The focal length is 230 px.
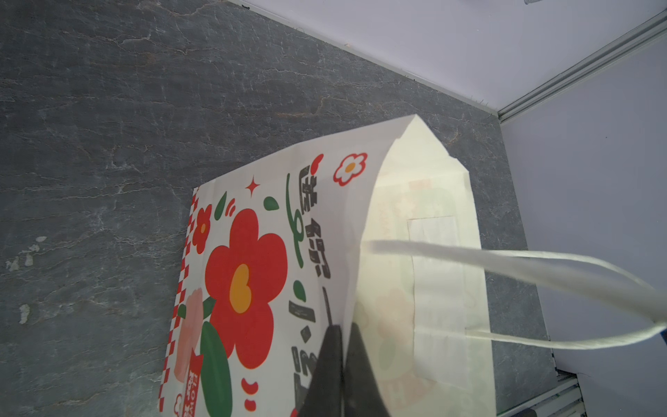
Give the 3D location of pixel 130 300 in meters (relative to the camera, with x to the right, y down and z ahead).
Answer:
(-0.237, 0.101, 0.267)

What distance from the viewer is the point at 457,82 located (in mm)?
658

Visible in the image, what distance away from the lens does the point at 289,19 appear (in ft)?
1.534

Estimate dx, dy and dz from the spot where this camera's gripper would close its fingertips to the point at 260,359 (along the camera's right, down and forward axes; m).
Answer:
(-0.045, 0.033, 0.043)

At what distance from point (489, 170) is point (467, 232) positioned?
1.860 ft

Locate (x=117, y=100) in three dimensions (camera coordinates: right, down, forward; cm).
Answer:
(-28.9, -12.9, 30.8)

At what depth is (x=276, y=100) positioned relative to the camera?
411 mm

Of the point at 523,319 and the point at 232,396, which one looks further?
the point at 523,319

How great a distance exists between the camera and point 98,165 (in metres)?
0.283

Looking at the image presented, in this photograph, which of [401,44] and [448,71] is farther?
[448,71]

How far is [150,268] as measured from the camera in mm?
282

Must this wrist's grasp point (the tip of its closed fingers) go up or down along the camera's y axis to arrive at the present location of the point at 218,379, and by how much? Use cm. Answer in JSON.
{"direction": "down", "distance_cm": 6.2}

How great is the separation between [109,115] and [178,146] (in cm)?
8.1

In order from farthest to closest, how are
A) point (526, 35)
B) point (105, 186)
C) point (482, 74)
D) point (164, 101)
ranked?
1. point (482, 74)
2. point (526, 35)
3. point (164, 101)
4. point (105, 186)

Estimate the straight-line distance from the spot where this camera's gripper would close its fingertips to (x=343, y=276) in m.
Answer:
0.024

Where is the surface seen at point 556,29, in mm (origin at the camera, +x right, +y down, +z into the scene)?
(493, -371, 526)

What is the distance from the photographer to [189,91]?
0.350 m

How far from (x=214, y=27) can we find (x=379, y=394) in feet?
1.682

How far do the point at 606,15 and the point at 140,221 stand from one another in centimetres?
93.9

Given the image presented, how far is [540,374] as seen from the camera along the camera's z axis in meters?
0.546

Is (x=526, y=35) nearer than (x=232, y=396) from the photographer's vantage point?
No

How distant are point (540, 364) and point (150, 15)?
1004 millimetres

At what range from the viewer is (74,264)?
0.255 metres

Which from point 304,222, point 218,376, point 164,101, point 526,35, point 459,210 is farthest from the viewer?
point 526,35

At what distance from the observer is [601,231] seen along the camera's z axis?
57.3 centimetres

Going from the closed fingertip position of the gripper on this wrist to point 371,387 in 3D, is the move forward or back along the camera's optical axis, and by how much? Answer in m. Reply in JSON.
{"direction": "back", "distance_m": 0.030}

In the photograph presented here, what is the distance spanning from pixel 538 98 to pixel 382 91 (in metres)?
0.527
